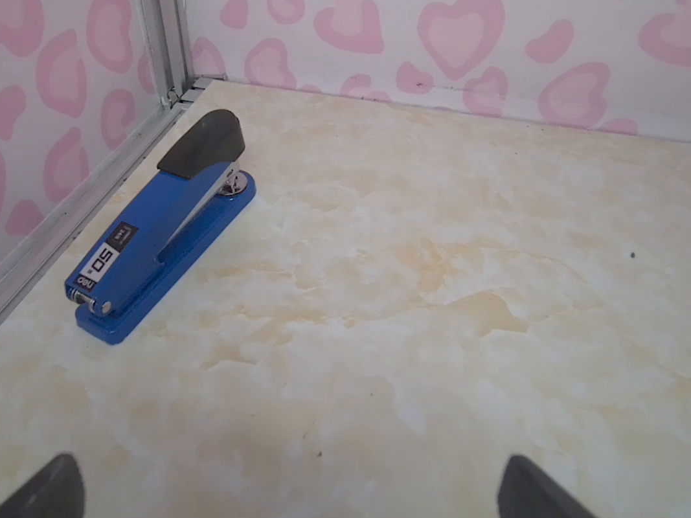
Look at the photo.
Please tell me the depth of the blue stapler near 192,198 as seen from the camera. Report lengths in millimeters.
269 millimeters

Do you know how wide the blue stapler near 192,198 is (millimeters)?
53 millimeters

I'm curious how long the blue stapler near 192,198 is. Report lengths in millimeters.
146 millimeters

